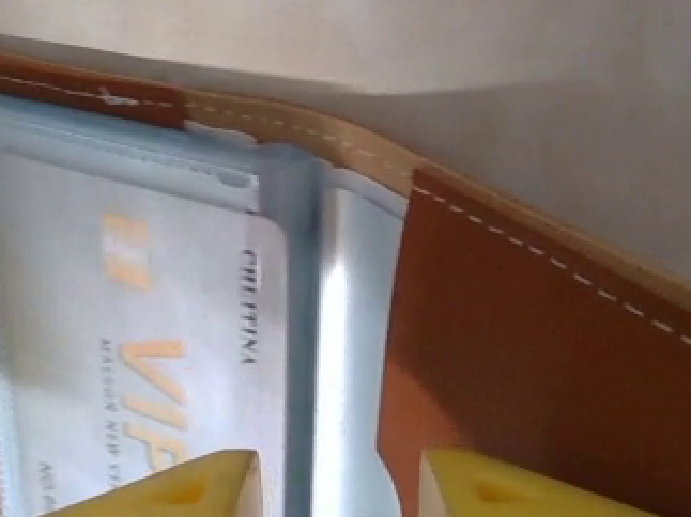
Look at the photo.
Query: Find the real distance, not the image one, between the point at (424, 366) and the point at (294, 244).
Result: around 24 mm
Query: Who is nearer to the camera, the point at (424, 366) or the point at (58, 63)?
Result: the point at (424, 366)
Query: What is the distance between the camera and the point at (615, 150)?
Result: around 104 mm
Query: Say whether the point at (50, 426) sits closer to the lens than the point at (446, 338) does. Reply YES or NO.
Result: NO
